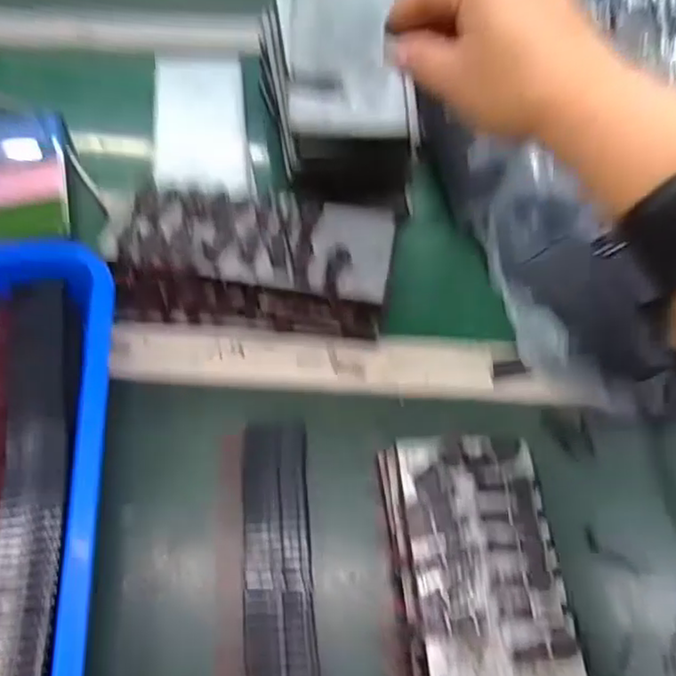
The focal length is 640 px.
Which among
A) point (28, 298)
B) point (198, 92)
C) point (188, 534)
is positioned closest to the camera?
point (188, 534)

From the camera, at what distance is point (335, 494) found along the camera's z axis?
39.3cm

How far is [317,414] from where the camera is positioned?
41.9cm

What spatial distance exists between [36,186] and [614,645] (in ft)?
1.765

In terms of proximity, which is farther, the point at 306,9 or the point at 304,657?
the point at 306,9

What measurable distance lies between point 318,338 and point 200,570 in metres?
0.183

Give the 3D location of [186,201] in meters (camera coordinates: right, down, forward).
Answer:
(-0.112, -0.097, 0.470)

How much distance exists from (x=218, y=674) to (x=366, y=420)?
0.588 feet

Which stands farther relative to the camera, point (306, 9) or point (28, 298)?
point (306, 9)

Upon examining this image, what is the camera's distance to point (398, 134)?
0.446 meters

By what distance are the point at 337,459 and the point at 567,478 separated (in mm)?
147

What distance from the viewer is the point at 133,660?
0.327 m

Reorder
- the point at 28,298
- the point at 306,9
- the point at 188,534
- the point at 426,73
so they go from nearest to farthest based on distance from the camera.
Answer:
the point at 426,73, the point at 188,534, the point at 28,298, the point at 306,9

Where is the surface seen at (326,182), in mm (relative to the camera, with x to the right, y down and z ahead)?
(-11, -114, 497)

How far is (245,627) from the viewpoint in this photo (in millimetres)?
335

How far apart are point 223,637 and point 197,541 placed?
0.059 metres

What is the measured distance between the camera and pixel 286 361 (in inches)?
17.72

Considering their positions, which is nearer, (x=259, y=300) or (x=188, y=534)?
(x=188, y=534)

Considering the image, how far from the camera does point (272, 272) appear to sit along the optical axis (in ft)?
1.440

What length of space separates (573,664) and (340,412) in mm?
195

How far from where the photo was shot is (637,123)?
27.8cm

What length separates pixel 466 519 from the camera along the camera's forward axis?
1.192ft

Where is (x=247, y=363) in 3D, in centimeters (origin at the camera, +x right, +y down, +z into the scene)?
(-6.5, 1.9, 44.7)
